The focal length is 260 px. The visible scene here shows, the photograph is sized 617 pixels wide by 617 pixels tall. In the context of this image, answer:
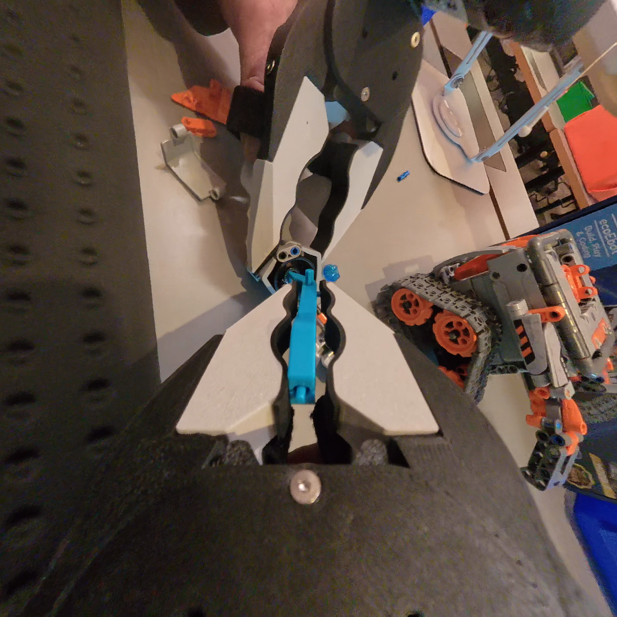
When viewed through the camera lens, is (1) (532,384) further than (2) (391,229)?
Yes

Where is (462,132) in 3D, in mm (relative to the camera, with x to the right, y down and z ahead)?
(247, -282, 415)

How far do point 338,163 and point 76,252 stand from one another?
0.503 feet

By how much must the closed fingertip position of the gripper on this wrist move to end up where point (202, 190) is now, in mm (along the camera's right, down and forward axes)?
(-75, -68, 30)

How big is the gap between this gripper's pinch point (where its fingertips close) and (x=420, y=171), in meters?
0.293

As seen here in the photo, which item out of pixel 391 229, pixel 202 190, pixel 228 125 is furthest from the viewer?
pixel 391 229

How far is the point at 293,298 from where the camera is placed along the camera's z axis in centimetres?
12.5

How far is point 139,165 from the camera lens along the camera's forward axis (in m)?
0.168

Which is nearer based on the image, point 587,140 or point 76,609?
point 76,609

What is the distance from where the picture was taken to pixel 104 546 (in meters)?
0.042

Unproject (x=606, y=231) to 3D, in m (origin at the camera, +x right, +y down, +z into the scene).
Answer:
(0.305, -0.078, 0.265)

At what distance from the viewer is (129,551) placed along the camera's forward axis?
0.136ft

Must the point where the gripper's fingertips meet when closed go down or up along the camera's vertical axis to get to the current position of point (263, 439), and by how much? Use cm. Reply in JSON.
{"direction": "down", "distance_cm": 5.1}

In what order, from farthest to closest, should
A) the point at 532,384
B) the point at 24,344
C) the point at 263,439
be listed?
the point at 532,384
the point at 24,344
the point at 263,439

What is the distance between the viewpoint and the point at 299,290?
0.143 meters

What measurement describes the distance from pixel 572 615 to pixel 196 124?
0.857ft

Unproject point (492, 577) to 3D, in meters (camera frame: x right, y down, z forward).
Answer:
(0.028, 0.041, 0.040)

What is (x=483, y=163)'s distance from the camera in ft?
1.455

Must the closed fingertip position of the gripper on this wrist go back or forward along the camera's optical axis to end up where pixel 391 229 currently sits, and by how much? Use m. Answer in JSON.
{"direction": "forward", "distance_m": 0.130}

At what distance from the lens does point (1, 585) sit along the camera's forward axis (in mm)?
91

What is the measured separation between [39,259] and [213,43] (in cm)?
23.3

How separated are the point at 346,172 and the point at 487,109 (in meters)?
0.603

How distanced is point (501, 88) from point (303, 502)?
222.0 cm

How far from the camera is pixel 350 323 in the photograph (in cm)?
10.0

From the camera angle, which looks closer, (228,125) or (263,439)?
(263,439)

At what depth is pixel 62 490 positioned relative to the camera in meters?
0.104

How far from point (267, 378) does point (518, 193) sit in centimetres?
65.2
